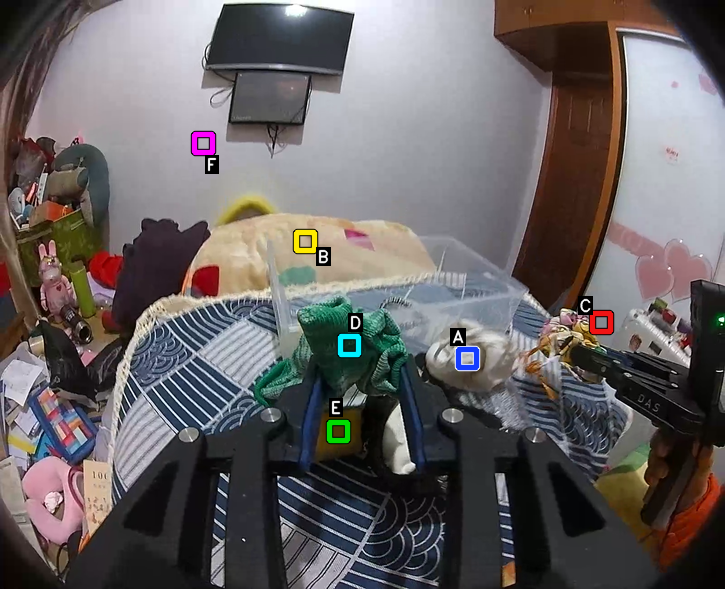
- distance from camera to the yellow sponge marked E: 162mm.
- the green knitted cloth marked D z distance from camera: 103mm.
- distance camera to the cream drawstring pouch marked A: 204mm.
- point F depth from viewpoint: 1134mm.
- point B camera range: 728mm.
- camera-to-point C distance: 982mm.
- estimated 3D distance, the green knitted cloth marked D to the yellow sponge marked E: 91mm.
